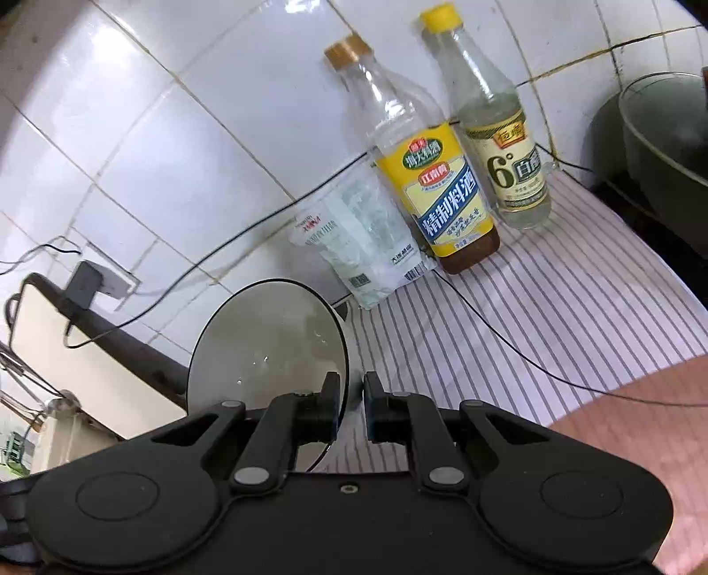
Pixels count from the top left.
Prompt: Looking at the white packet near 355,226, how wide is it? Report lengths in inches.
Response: It measures about 4 inches.

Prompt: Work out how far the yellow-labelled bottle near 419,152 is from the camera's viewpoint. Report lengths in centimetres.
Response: Roughly 24 centimetres.

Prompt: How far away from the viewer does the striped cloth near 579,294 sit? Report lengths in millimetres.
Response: 242 millimetres or so.

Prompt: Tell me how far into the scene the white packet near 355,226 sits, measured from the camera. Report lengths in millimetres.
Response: The depth is 330 millimetres.

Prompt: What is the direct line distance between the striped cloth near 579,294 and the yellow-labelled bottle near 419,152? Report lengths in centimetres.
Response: They're about 19 centimetres apart.

